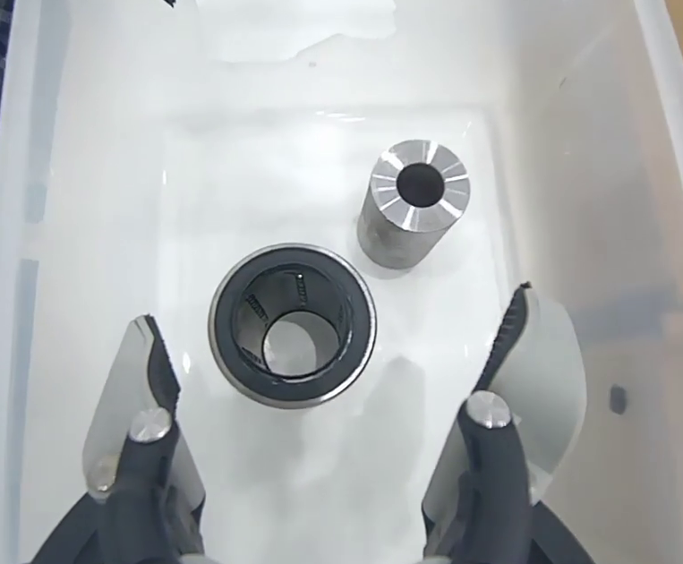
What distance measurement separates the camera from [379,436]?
18.7cm

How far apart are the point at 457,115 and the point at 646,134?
111 mm

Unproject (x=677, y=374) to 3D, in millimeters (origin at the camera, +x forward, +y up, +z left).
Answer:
(119, -27, -97)

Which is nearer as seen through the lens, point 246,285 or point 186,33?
point 246,285

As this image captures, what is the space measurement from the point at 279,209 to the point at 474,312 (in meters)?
0.106

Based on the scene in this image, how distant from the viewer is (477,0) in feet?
0.547

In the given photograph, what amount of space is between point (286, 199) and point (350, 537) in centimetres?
15.8

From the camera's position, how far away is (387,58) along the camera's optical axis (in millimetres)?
194

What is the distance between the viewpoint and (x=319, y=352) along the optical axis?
194 millimetres

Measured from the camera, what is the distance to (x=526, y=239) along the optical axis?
20.4 centimetres

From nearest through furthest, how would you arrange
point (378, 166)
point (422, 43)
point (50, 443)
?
point (50, 443), point (378, 166), point (422, 43)

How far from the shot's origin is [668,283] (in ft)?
0.400

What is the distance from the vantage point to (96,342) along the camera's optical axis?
15.4 centimetres

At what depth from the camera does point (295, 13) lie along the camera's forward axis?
0.167 metres

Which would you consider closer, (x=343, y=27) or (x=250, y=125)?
(x=343, y=27)

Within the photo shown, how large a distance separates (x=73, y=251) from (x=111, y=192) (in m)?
0.049

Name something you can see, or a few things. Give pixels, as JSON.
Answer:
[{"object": "black ring", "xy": [240, 380]}]

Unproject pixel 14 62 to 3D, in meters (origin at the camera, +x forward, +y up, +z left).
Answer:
(0.119, 0.063, 0.093)
